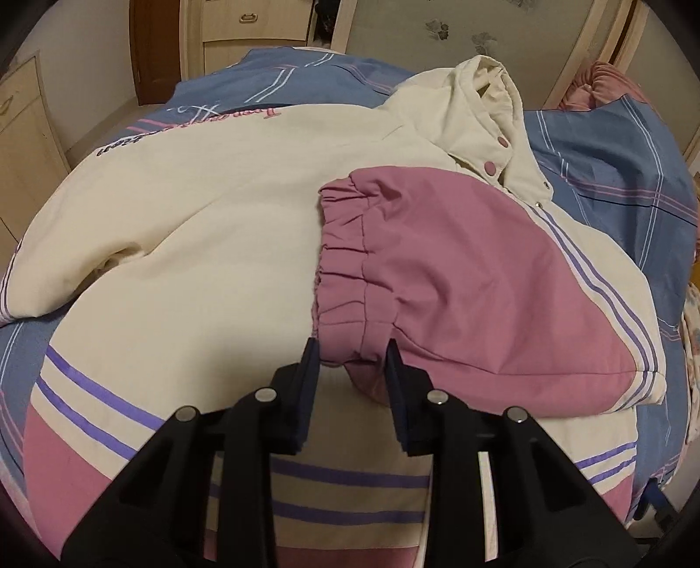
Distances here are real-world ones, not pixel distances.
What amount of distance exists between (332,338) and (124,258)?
5.29 inches

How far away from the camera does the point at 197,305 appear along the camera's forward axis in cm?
11.9

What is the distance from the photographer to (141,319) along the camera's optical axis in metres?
0.106

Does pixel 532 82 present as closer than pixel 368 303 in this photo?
No

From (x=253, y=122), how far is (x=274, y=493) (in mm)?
265

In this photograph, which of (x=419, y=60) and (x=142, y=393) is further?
(x=419, y=60)

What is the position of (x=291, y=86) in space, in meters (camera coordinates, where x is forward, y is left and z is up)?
(0.325, 0.089, 0.291)

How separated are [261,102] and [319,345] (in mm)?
329

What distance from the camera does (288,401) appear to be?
7.3 cm

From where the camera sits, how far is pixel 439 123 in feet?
0.734

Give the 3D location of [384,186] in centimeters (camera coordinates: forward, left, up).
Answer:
(13.9, -1.8, 5.0)

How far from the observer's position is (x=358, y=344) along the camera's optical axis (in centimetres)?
10.7

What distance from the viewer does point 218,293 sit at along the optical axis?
0.125 m

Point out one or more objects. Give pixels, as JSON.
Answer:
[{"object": "wardrobe door", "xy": [460, 34]}, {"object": "bed stand cream drawers", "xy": [249, 26]}, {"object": "brown door", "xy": [153, 47]}]

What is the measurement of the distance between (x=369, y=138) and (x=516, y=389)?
0.211 meters

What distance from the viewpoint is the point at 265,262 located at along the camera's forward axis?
0.140 meters

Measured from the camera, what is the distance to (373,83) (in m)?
0.391

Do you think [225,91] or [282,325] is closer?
[282,325]
